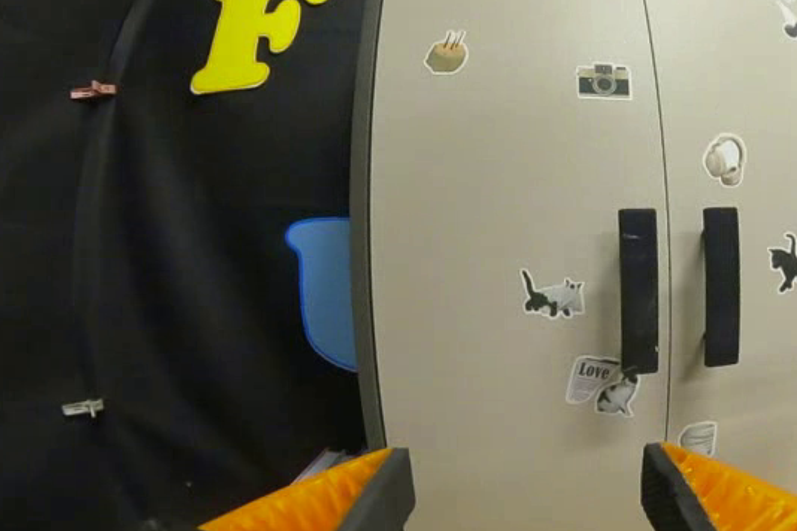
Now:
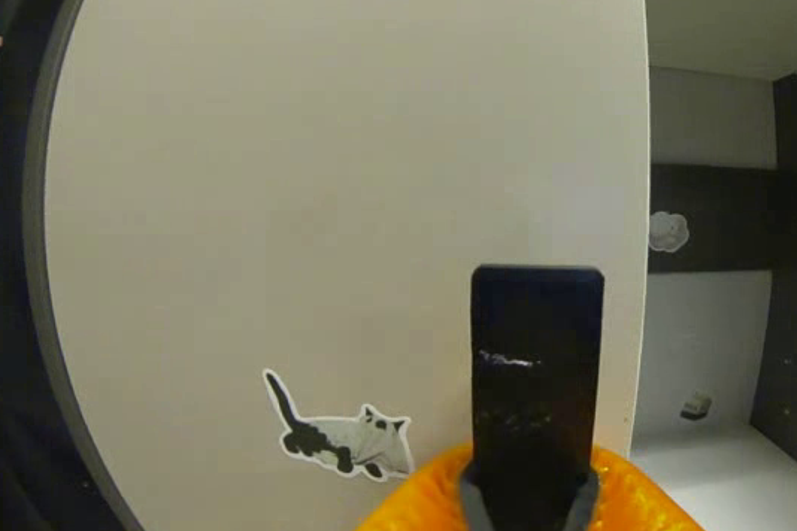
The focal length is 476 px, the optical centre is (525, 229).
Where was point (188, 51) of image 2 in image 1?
[473, 131]
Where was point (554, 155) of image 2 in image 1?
[635, 176]
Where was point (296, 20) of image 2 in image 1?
[527, 122]
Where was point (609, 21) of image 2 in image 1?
[651, 123]
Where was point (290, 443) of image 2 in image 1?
[527, 304]
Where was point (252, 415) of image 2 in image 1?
[510, 291]
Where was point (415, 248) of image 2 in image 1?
[587, 211]
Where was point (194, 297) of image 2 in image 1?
[486, 238]
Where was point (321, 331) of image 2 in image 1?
[549, 247]
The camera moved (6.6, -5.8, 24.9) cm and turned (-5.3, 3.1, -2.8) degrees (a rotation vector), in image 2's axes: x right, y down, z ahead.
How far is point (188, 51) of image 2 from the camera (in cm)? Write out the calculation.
Same point in image 1: (473, 131)
Lens distortion: too large to triangulate
Estimated depth ≈ 13.5 cm
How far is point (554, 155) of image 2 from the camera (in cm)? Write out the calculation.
Same point in image 1: (635, 176)
Lens distortion: too large to triangulate
Estimated depth ≈ 14.5 cm
